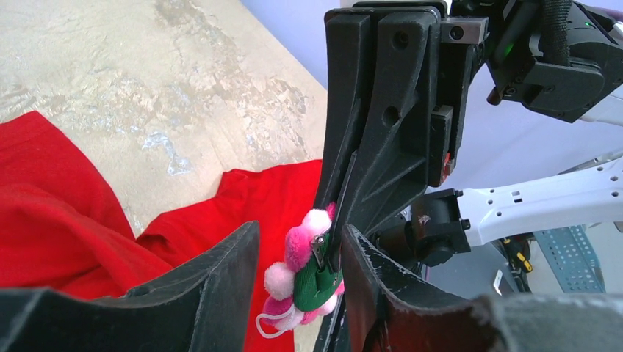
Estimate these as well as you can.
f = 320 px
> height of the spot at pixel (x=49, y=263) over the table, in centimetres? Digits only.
3.1
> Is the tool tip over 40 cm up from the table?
no
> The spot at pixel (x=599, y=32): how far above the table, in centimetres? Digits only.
34.4
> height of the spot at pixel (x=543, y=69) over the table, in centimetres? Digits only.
31.3
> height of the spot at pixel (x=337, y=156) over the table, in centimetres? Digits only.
22.5
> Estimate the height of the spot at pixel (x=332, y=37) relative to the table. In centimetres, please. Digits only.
25.3
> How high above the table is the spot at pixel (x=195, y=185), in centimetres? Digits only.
0.0
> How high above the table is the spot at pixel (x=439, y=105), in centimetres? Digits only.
26.8
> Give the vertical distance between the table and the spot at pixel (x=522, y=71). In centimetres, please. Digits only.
30.3
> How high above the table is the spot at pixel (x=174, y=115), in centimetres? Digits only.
0.0
